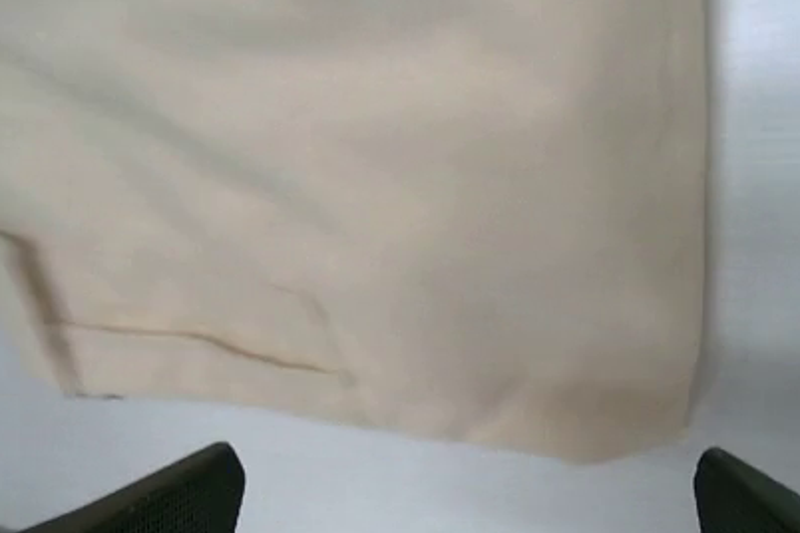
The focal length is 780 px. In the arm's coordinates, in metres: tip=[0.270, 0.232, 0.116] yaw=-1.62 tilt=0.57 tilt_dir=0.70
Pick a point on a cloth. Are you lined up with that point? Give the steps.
Cloth: at (335, 152)
Where the gripper would land: (626, 274)
Offset right in the picture: about -0.102 m
Offset up in the picture: about 0.029 m
Picture right, in the arm's axes = (cos(yaw), sin(yaw)) = (cos(-1.62), sin(-1.62)) = (-0.049, -0.999)
Picture up, in the arm's axes = (-sin(yaw), cos(yaw)) = (0.999, -0.049)
Move = offset right * picture right + offset up * picture up = -0.102 * (-0.049, -0.999) + 0.029 * (0.999, -0.049) = (0.034, 0.100) m
Target = tip + move = (0.270, 0.232) + (0.034, 0.100) = (0.304, 0.332) m
Length of the move = sqrt(0.034^2 + 0.100^2) = 0.106 m
Lined up (within 0.02 m)? 0.106 >= 0.02, so no
